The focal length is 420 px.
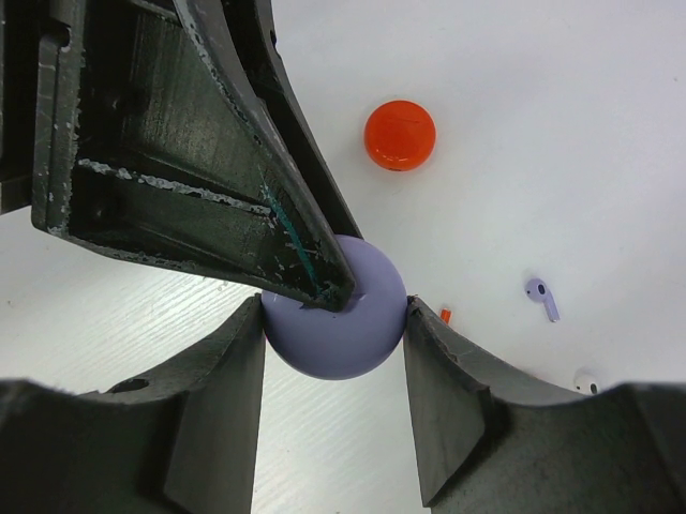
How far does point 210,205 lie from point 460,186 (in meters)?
0.220

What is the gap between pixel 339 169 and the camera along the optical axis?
11.66 inches

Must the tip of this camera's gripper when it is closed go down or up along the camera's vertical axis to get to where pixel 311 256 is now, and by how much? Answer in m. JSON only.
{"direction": "up", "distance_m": 0.017}

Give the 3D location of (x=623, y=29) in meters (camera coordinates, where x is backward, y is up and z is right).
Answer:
(-0.310, 0.171, 0.210)

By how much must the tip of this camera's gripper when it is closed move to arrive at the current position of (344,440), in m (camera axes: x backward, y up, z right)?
(-0.119, -0.101, 0.003)

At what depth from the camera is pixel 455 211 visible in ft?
0.954

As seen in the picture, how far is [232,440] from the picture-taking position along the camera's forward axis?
3.39 inches

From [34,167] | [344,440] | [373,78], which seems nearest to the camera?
[34,167]

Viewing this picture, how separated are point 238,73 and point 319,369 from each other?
0.089 m

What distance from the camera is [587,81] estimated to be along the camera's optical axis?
11.96 inches

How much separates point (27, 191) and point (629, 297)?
32.7 centimetres

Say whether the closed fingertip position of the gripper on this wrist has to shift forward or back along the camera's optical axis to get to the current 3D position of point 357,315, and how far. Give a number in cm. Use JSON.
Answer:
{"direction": "back", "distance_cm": 2.0}

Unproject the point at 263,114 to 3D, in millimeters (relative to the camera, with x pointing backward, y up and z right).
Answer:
(-104, 36, -20)

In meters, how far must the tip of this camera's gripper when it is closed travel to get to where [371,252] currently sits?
0.026

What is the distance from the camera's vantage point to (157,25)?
0.093m

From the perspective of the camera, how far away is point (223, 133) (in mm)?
103

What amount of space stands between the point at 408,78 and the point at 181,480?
0.303 meters

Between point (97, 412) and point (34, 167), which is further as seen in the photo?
point (34, 167)

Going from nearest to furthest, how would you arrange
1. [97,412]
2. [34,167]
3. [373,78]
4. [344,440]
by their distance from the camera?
1. [97,412]
2. [34,167]
3. [344,440]
4. [373,78]

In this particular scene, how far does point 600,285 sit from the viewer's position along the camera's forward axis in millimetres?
281

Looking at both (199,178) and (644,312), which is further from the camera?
(644,312)

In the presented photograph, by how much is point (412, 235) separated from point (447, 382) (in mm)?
211

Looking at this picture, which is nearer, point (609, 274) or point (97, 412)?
point (97, 412)

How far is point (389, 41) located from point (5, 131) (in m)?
0.277

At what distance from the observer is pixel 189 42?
0.095 metres

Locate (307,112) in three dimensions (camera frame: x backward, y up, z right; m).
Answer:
(-0.303, 0.106, -0.026)

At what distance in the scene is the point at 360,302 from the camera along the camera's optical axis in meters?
0.129
